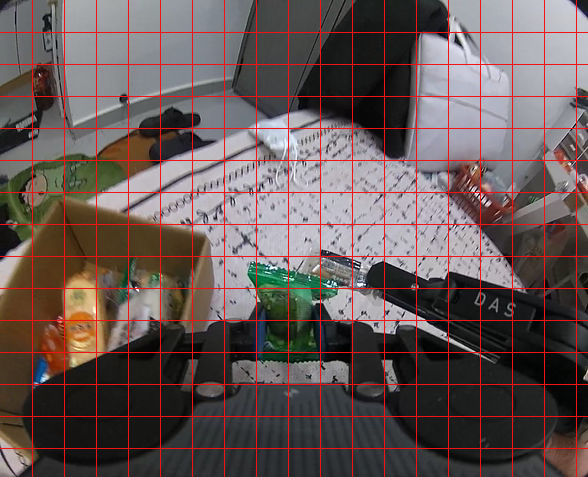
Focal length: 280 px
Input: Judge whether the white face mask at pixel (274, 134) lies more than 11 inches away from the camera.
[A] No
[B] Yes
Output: B
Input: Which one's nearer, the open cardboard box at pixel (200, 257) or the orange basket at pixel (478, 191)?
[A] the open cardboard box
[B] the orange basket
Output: A
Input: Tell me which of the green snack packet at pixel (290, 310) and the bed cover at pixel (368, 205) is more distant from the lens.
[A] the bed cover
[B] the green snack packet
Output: A
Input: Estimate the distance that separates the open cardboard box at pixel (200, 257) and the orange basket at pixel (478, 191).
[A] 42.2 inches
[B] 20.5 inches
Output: B
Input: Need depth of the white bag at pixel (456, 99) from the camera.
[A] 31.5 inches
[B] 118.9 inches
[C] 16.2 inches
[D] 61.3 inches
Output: C
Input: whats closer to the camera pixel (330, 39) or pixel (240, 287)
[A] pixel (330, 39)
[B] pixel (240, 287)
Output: B
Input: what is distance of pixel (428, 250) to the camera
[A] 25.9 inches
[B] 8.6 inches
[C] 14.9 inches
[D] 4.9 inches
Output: C
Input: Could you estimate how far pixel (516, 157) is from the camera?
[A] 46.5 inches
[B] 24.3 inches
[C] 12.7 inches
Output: B
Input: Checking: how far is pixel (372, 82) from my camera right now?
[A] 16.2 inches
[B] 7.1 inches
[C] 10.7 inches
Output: A
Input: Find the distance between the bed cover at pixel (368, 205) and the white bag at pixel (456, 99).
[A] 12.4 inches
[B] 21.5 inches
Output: A
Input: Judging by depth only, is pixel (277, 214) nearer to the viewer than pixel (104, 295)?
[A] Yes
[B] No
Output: B
